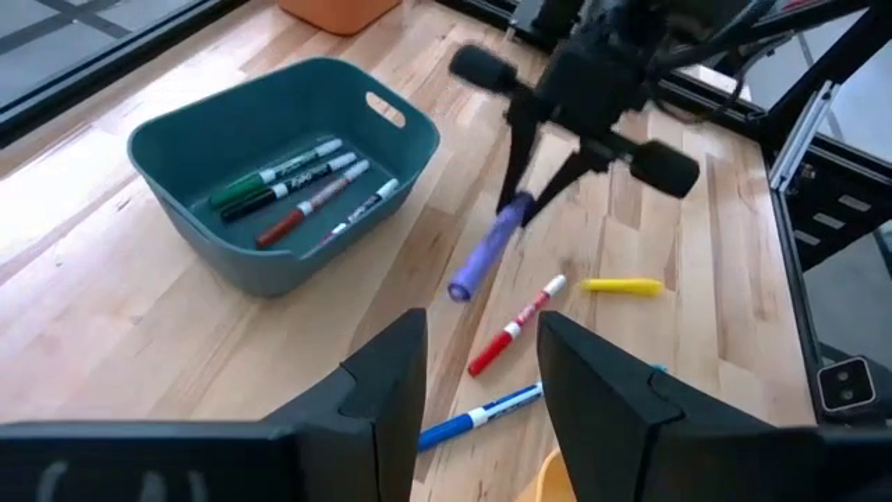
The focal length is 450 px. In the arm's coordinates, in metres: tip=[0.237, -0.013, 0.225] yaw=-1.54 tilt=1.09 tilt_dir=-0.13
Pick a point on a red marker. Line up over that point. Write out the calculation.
Red marker: at (513, 324)
Spot straight below the gripper: below the picture
Gap right in the picture ~ 0.104 m
Gap up in the picture ~ 0.144 m
Picture right, in the arm's axes = (cos(yaw), sin(yaw)) = (cos(-1.54), sin(-1.54)) = (0.031, -1.000)
Picture up, in the arm's axes = (-sin(yaw), cos(yaw)) = (1.000, 0.031)
Move = gap right * picture right + gap up * picture up = 0.104 * (0.031, -1.000) + 0.144 * (1.000, 0.031) = (0.147, -0.100) m
Goal = tip + move = (0.237, -0.013) + (0.147, -0.100) = (0.384, -0.113) m
Distance to move = sqrt(0.147**2 + (-0.100)**2) = 0.178 m
Lined up already (within 0.02 m)? 0.178 >= 0.02, so no
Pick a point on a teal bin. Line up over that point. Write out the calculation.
Teal bin: at (209, 209)
Spot straight below the gripper: below the picture
Gap right in the picture ~ -0.154 m
Gap up in the picture ~ 0.210 m
Picture right, in the arm's axes = (cos(yaw), sin(yaw)) = (cos(-1.54), sin(-1.54)) = (0.031, -1.000)
Picture up, in the arm's axes = (-sin(yaw), cos(yaw)) = (1.000, 0.031)
Move = gap right * picture right + gap up * picture up = -0.154 * (0.031, -1.000) + 0.210 * (1.000, 0.031) = (0.205, 0.161) m
Goal = tip + move = (0.237, -0.013) + (0.205, 0.161) = (0.442, 0.148) m
Distance to move = sqrt(0.205**2 + 0.161**2) = 0.261 m
Lined up already (within 0.02 m)? 0.261 >= 0.02, so no
